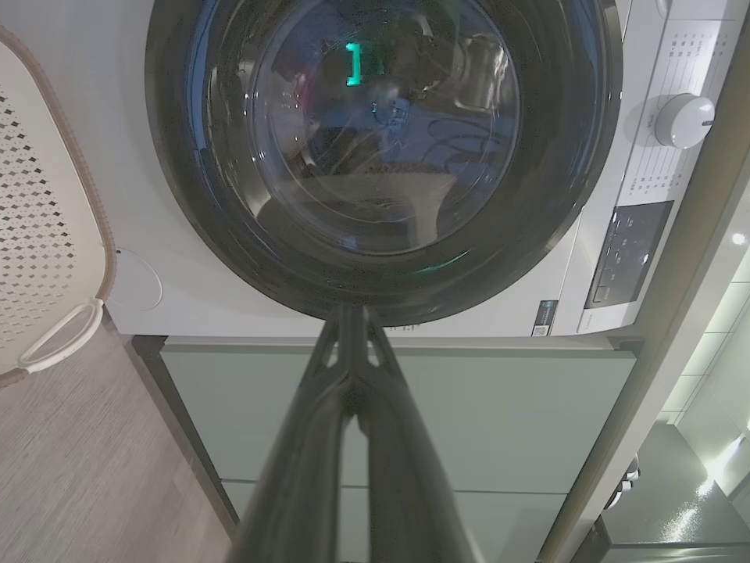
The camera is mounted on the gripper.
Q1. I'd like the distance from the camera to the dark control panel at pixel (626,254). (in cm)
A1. Roughly 50.1 cm.

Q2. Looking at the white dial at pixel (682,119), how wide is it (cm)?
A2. Just about 5.6 cm.

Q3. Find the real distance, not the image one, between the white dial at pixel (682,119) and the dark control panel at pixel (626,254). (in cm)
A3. The distance is about 17.6 cm.

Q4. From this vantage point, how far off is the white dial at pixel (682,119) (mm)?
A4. 395 mm from the camera.

